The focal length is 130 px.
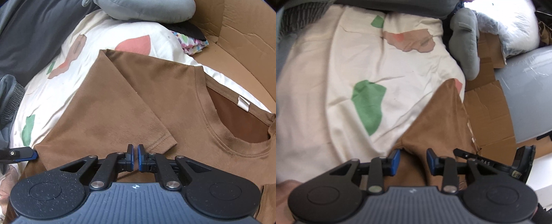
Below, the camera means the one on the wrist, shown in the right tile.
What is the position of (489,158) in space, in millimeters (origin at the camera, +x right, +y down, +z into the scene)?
(407, 202, 569)

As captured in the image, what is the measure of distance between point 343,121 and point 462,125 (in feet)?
1.153

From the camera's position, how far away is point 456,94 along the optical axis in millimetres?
334

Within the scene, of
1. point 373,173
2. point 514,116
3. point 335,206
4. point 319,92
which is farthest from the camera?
point 514,116

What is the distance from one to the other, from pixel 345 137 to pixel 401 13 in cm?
30.8

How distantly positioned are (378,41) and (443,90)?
172 mm

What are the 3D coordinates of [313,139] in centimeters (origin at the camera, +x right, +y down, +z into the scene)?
(-9.1, 1.8, 8.9)

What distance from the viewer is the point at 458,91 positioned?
0.358 metres

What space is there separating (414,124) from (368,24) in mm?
211

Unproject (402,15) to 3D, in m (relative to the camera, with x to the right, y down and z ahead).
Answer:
(-0.027, -0.261, 0.233)

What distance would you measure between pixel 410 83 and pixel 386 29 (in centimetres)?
13.8

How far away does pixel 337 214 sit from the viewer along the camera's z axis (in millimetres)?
34

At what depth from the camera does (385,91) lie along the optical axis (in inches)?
6.52

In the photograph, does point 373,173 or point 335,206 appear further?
point 373,173

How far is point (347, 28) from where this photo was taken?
141 millimetres

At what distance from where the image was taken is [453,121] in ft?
1.013

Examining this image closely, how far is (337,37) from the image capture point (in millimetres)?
121

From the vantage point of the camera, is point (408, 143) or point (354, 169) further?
point (408, 143)

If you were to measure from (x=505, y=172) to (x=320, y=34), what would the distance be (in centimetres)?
37.4

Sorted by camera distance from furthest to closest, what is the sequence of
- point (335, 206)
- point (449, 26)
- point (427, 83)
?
point (449, 26) → point (427, 83) → point (335, 206)

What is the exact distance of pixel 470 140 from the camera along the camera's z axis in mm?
414

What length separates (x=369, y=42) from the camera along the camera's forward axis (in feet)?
0.557

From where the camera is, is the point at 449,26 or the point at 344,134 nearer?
the point at 344,134
